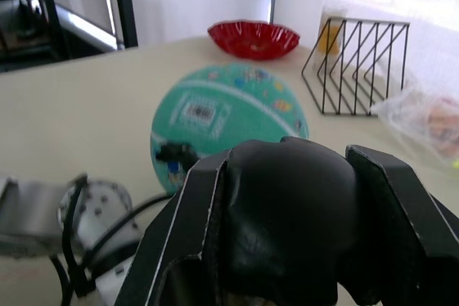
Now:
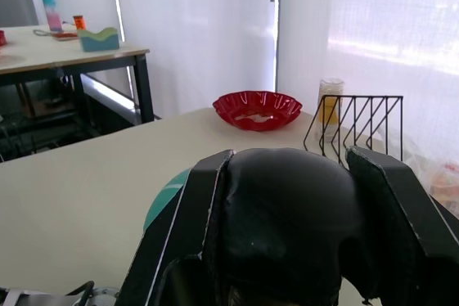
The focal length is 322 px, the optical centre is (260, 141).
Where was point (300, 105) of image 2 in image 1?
[298, 36]
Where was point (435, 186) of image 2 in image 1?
[433, 115]
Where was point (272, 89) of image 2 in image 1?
[268, 21]
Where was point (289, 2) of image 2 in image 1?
out of view
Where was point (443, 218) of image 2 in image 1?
on the gripper
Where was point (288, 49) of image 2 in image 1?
out of view
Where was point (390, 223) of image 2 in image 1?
on the gripper
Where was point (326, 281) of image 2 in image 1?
on the gripper
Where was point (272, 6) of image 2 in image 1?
out of view
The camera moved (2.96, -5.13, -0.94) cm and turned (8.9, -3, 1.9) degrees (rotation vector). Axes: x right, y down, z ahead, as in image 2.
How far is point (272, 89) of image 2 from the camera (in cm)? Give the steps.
Same point in image 1: (268, 21)
Lens distortion: small
With the camera's turn undone = (268, 21) rotated by (-8.9, 3, -1.9) degrees = (281, 75)
Parallax in y = 75 - 89 = -14 px
Pixels from centre = 75 - 141 = -66 px
Depth = (focal length * move down - pixels from centre * move ahead) / parallax = (322 * (-5.13) - (-66) * (-0.94)) / (-14) = (-1651.86 - 62.04) / (-14) = -1713.9 / (-14) = 122.4 cm
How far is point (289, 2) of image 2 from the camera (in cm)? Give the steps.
Same point in image 1: out of view, so can't triangulate
Estimated depth ≈ 103.3 cm
